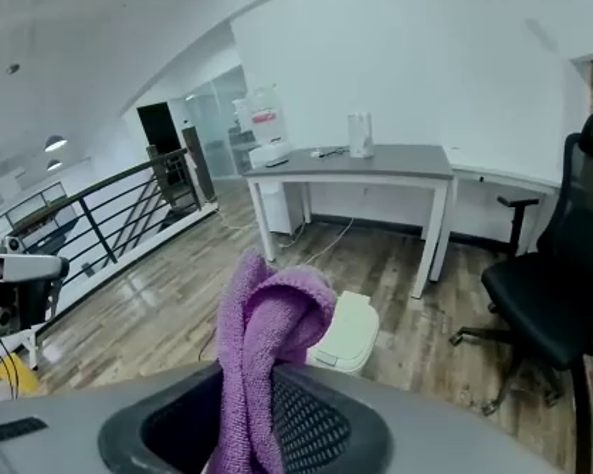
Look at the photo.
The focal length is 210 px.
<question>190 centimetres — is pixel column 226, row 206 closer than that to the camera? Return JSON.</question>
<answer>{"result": false}</answer>
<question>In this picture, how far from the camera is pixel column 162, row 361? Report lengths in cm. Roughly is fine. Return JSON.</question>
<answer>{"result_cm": 97}</answer>
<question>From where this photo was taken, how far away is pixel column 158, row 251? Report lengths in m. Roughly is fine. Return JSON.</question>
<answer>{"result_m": 2.23}</answer>
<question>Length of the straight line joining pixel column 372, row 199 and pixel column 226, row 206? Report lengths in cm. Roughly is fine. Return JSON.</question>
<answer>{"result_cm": 221}</answer>
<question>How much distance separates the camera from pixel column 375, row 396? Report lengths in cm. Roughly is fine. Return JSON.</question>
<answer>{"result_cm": 7}</answer>
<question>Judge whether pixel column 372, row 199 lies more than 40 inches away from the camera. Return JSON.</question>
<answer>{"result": true}</answer>
